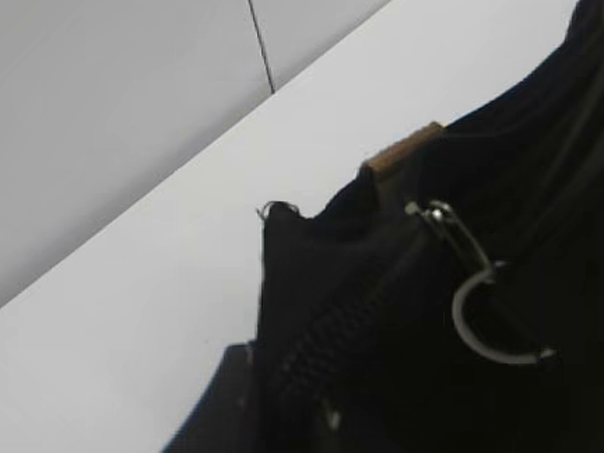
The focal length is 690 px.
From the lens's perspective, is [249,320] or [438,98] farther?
[438,98]

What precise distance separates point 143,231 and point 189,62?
0.144m

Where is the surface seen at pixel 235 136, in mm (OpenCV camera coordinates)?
(-57, -77, 581)

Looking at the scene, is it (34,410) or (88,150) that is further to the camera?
(88,150)

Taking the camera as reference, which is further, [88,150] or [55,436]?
[88,150]

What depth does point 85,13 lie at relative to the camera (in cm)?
46.4

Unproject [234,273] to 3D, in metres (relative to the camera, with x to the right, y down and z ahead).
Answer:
(-0.045, 0.031, 0.452)

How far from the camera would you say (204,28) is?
54.6 centimetres

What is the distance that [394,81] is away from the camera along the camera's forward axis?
1.958ft

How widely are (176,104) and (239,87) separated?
70 mm

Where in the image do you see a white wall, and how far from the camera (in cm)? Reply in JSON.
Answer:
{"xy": [30, 111], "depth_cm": 45.7}

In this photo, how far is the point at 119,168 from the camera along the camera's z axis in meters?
0.528

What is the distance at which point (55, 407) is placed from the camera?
39.6cm

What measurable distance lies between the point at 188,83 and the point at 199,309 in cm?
20.7

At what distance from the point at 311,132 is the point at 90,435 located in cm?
29.5

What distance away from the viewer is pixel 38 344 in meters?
0.437

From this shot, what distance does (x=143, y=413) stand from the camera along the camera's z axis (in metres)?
0.381

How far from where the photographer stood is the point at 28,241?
48.9cm
